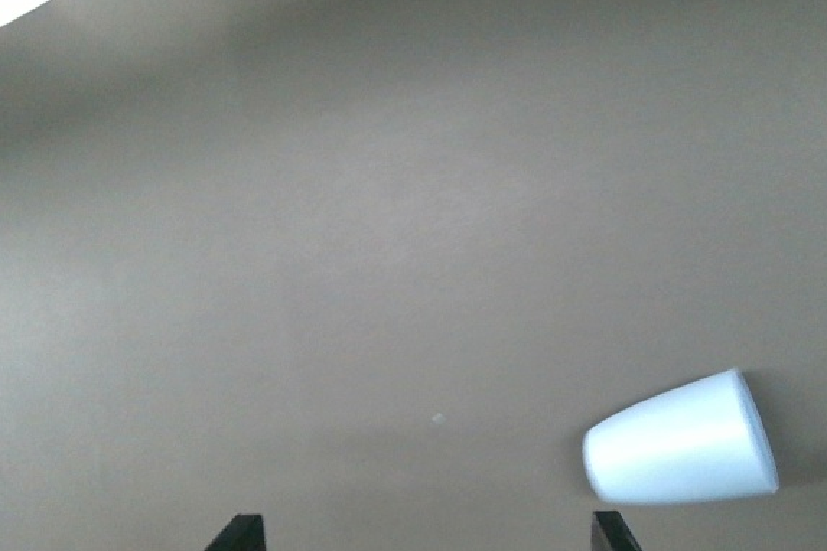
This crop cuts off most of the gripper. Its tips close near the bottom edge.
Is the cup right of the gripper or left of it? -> right
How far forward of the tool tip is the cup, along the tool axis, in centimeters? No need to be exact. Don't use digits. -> eighteen centimetres
